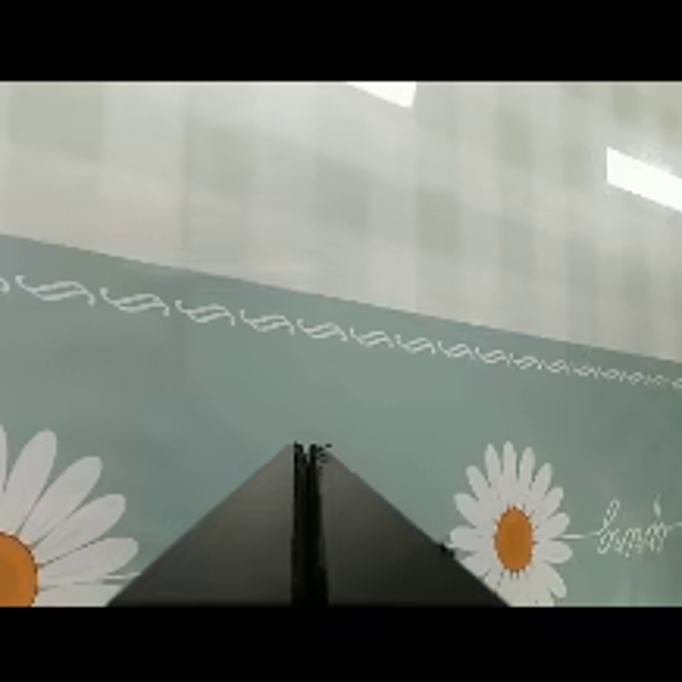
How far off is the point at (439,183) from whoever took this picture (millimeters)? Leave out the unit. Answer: 467
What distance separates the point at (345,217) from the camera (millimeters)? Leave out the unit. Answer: 412
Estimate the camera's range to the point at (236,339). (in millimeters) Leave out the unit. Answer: 356
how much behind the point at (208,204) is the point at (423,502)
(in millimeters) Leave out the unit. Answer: 64
